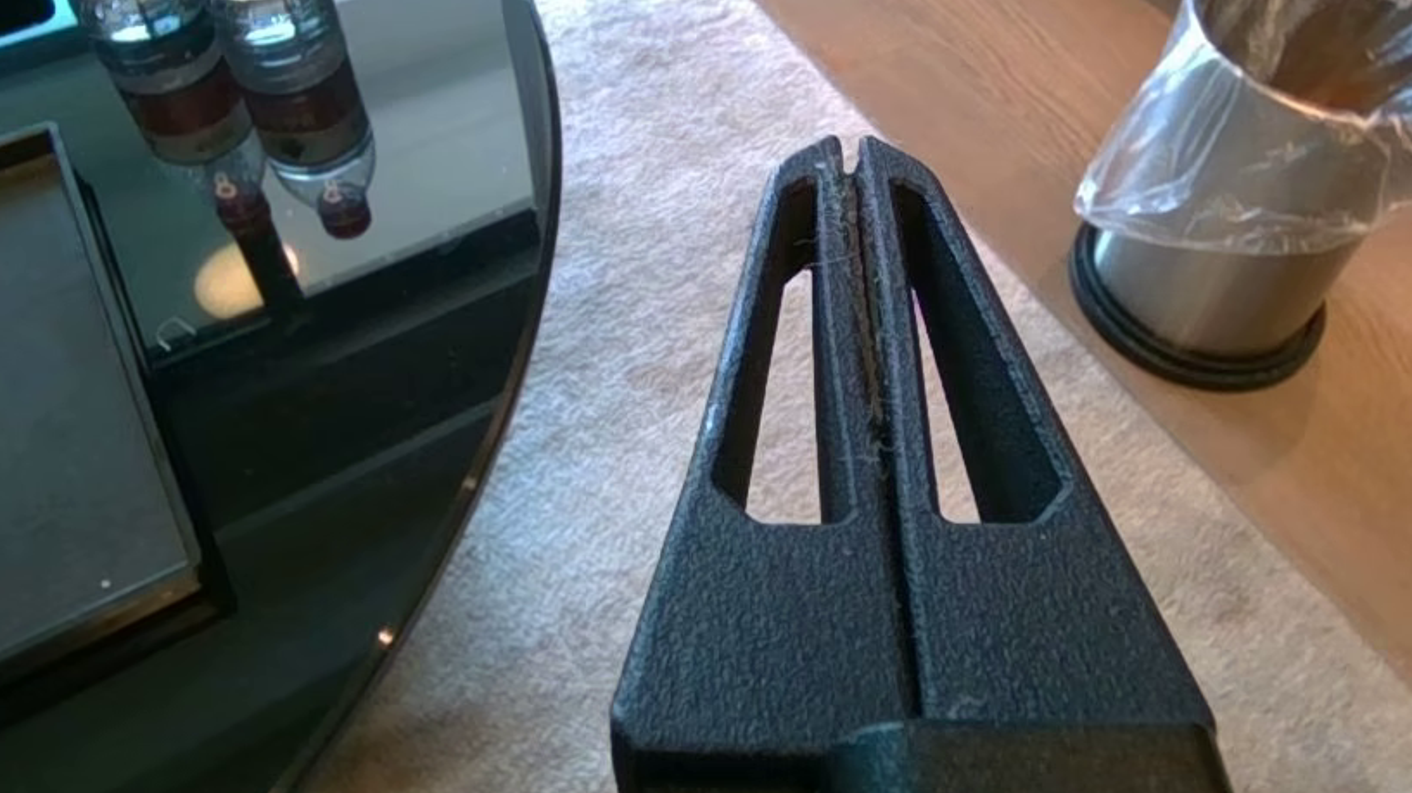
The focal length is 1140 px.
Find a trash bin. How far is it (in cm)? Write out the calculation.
Position in the image: (1272, 168)
Edges: (1161, 57), (1371, 232)
Size in pixels = sqrt((1371 - 1161)**2 + (232 - 57)**2) = 273 px
True size ~ 18.6 cm
Depth = focal length * true size / size in pixels = 1140 * 18.6 / 273 = 77.7 cm
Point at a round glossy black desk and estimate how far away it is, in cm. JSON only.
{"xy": [405, 33], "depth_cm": 55.1}
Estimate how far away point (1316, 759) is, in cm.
77.4
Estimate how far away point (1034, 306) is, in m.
1.027
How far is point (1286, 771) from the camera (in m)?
0.768
